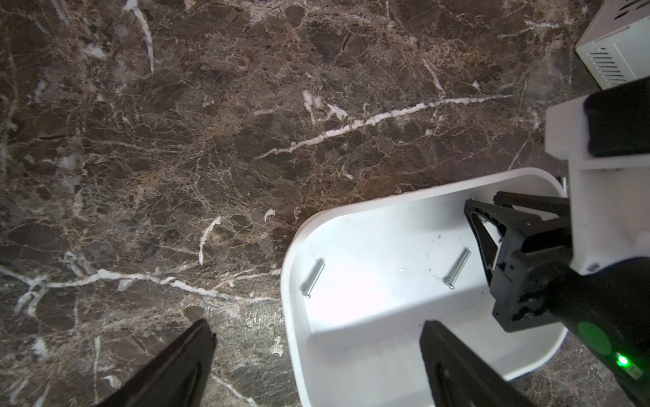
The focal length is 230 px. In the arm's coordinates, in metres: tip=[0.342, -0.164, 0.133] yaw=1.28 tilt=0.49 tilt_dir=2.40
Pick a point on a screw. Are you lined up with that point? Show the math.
Screw: at (450, 278)
Going straight down, the gripper lands at: (289, 256)
Gap right in the picture ≈ 0.173 m
Gap up in the picture ≈ -0.031 m
Picture right, in the arm's axes = (cos(yaw), sin(yaw)) = (cos(1.28), sin(1.28)) = (0.287, 0.958)
Picture up, in the arm's axes = (-sin(yaw), cos(yaw)) = (-0.958, 0.287)
Move = gap right × picture right + gap up × picture up = 0.173 × (0.287, 0.958) + (-0.031) × (-0.958, 0.287) = (0.079, 0.157) m
New position = tip + move = (0.342, -0.164) + (0.079, 0.157) = (0.421, -0.007) m
Distance to move = √(0.079² + 0.157²) = 0.176 m
Lined up (within 0.02 m)? 0.176 ≥ 0.02, so no
